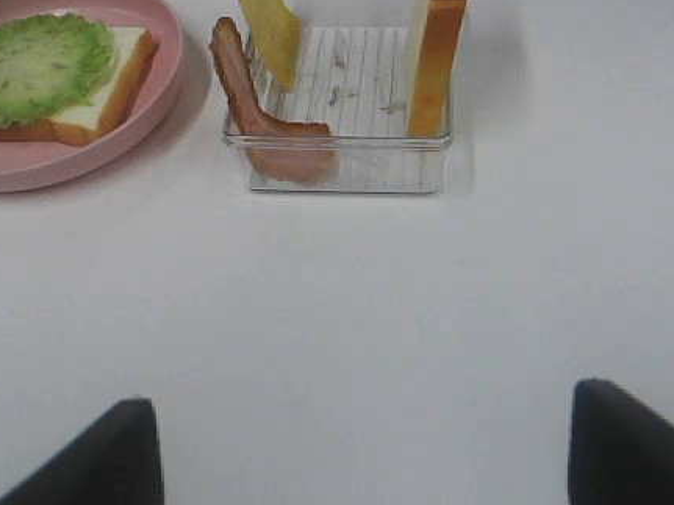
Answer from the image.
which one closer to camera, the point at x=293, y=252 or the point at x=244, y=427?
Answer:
the point at x=244, y=427
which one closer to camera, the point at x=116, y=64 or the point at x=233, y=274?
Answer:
the point at x=233, y=274
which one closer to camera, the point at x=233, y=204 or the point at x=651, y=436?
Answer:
the point at x=651, y=436
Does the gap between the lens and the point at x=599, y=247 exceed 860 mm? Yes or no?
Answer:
no
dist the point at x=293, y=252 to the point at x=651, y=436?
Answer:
360 mm
